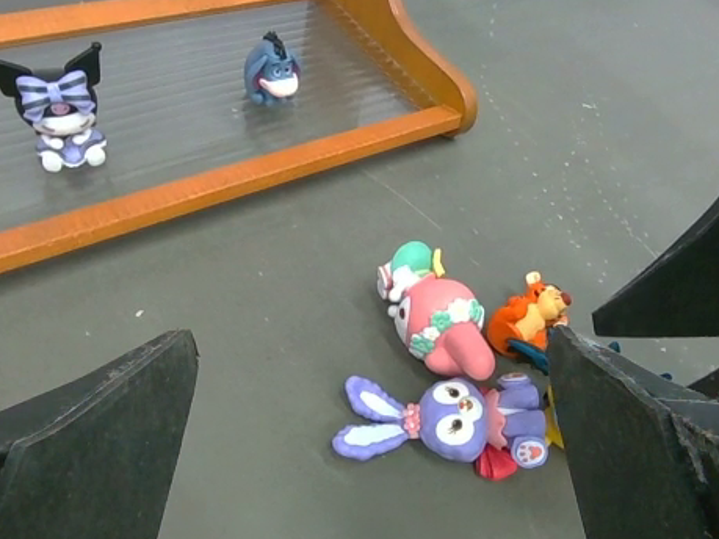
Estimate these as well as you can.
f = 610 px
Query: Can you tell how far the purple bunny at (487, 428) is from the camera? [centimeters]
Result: Approx. 26.3 centimeters
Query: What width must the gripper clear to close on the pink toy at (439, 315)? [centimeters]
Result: Approx. 3.9 centimeters
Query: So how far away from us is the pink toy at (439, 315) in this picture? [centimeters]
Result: Approx. 27.4 centimeters
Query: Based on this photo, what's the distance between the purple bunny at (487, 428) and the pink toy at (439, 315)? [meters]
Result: Approx. 0.053 meters
